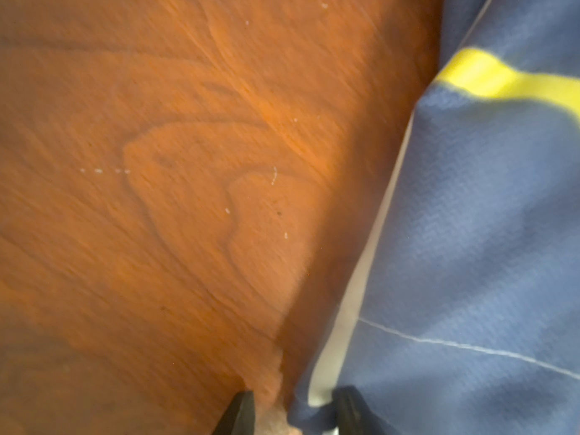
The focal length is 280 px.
gripper axis vs the blue fabric at (512, 241): inside 40 mm? True or false? false
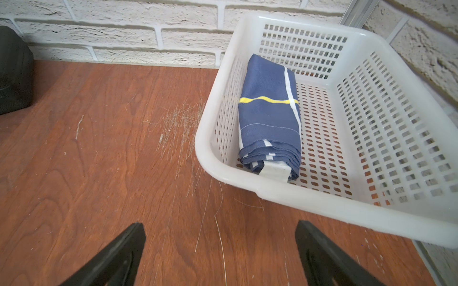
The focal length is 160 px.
gripper axis vs the white basket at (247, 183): inside 8.2 mm? True or false? false
